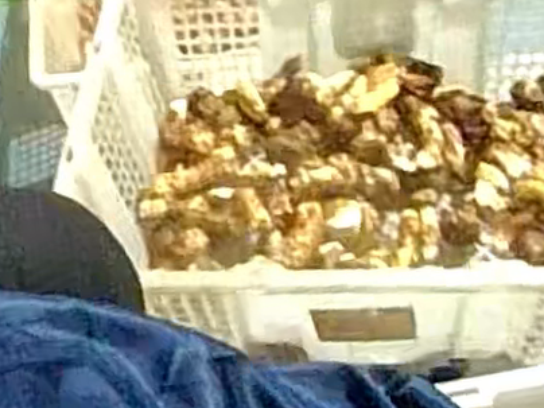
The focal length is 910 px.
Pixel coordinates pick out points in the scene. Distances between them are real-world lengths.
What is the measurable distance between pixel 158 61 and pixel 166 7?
0.195 feet

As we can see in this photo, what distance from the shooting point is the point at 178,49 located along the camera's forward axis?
35.51 inches

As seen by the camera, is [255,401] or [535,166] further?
[535,166]

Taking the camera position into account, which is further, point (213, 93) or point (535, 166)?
point (213, 93)

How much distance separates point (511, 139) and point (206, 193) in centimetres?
28.1

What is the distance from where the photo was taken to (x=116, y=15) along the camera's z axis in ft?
2.593

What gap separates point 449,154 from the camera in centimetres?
81.9

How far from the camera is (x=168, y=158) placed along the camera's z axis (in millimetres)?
853

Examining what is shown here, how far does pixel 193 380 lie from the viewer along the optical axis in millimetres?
314

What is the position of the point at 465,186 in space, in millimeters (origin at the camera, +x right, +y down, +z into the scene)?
(174, -16, 818)

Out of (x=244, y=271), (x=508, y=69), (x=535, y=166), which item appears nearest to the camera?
(x=244, y=271)

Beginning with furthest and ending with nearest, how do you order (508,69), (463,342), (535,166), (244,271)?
1. (508,69)
2. (535,166)
3. (463,342)
4. (244,271)

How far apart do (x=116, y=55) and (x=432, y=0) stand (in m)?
0.296

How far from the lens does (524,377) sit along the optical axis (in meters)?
0.550

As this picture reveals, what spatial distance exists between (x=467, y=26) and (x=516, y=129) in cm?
10.7

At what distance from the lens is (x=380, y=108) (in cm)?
84.5

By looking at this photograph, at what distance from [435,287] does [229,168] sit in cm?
29.7

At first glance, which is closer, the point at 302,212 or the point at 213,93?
the point at 302,212

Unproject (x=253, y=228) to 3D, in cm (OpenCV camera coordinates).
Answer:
(-1.6, 2.1, 78.9)

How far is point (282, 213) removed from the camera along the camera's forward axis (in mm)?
812

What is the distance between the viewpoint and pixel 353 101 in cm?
82.0

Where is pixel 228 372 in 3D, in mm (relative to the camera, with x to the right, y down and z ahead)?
(-16, 60, 326)

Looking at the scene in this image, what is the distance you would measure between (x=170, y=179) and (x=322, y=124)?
150mm
